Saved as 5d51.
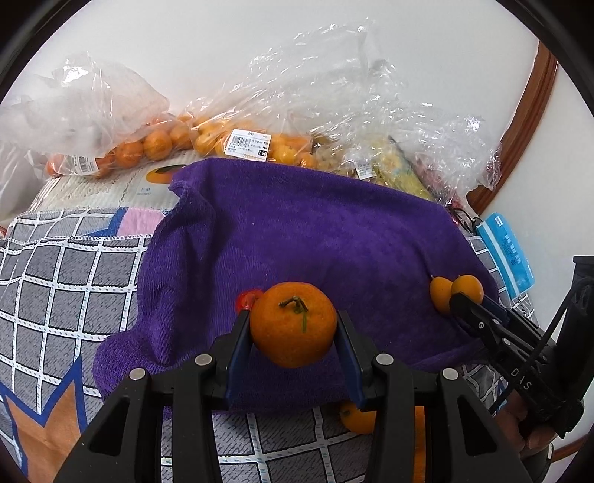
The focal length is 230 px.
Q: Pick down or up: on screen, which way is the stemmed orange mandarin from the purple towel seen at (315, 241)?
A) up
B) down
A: B)
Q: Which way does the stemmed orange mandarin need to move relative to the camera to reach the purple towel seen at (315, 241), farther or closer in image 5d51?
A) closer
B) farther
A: B)
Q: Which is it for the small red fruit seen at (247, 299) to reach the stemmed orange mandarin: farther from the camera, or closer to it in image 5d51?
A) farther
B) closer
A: B)
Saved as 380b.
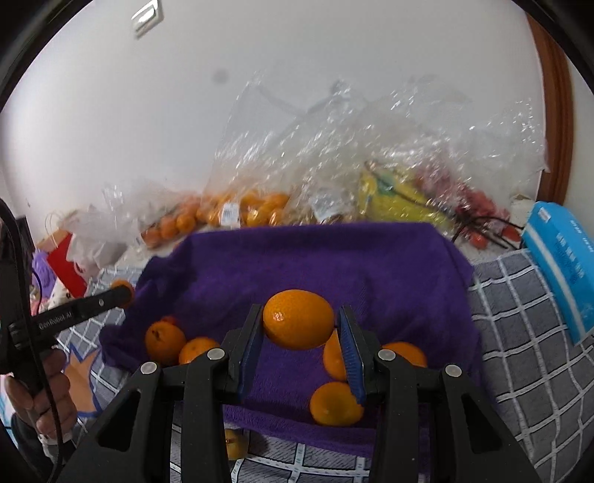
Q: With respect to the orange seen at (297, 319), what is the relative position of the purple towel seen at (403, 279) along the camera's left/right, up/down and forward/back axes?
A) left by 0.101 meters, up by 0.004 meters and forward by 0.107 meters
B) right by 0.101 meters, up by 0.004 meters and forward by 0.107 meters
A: B)
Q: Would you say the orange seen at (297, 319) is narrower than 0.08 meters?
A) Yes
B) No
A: A)
